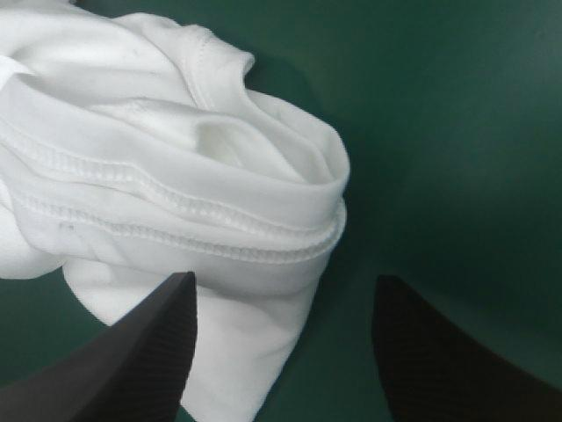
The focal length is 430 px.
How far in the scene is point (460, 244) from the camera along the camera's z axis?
136mm

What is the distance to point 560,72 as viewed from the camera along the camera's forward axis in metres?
0.118

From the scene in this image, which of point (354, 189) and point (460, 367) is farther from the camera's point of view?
point (354, 189)

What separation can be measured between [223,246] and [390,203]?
0.058m

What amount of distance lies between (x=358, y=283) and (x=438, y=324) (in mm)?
66

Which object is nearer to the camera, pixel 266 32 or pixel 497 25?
pixel 497 25

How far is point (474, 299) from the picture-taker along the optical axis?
5.33 inches

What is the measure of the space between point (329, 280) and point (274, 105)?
2.67 inches

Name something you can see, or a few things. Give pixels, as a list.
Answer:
- T-shirt (157, 158)

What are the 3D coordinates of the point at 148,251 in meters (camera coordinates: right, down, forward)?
(-0.042, 0.019, 0.141)

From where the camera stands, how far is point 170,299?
10.0 cm

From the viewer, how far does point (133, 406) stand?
0.248ft

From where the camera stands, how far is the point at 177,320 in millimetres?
102

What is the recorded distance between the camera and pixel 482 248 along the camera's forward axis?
13.3cm

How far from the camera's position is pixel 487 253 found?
13.3 cm

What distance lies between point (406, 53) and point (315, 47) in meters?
0.033

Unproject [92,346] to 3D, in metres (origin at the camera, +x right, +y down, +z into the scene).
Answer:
(-0.035, 0.029, 0.081)
